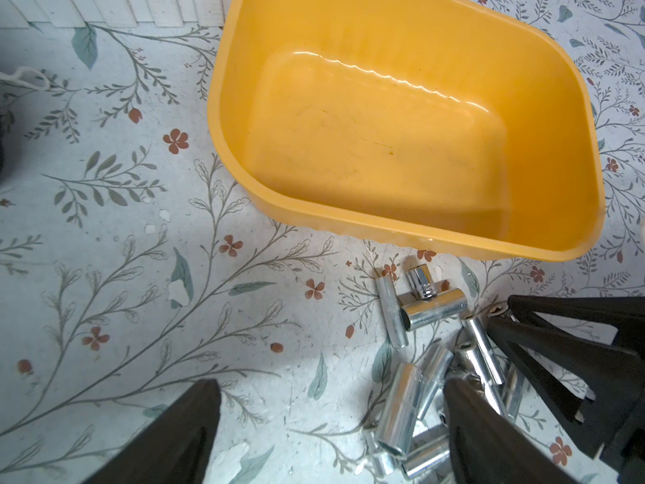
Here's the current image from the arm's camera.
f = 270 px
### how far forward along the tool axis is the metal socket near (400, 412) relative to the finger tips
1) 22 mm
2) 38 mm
2

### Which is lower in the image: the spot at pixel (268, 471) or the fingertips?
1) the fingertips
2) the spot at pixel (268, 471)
2

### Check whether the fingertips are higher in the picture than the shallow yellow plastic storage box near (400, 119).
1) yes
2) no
2

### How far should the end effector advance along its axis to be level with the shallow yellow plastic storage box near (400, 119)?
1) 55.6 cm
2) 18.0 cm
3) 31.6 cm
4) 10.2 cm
2

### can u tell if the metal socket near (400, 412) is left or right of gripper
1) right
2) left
1

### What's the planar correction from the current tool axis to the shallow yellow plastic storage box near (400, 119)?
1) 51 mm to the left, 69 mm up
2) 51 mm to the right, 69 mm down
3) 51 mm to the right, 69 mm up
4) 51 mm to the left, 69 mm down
3

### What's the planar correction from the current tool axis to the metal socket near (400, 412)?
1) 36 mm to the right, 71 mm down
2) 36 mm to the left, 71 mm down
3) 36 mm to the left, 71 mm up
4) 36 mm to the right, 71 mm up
1

